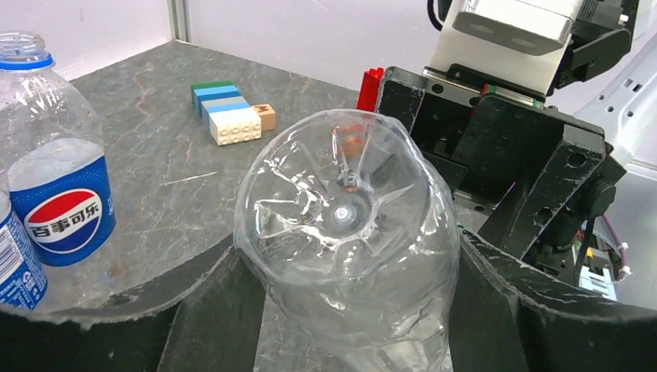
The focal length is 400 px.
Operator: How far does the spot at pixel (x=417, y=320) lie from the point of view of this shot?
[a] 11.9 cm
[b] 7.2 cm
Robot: a
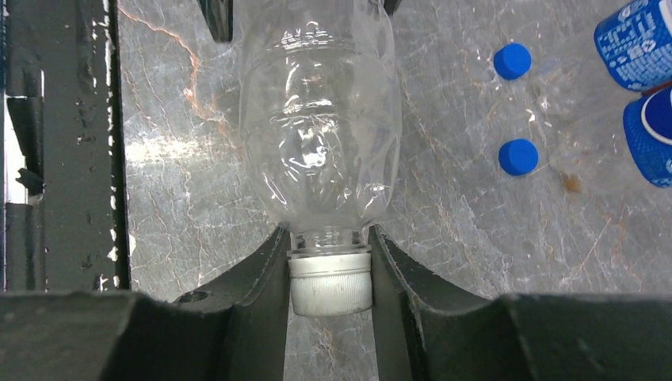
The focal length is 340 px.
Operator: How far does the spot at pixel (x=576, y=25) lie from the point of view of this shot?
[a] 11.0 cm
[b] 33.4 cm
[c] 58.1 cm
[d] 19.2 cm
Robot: b
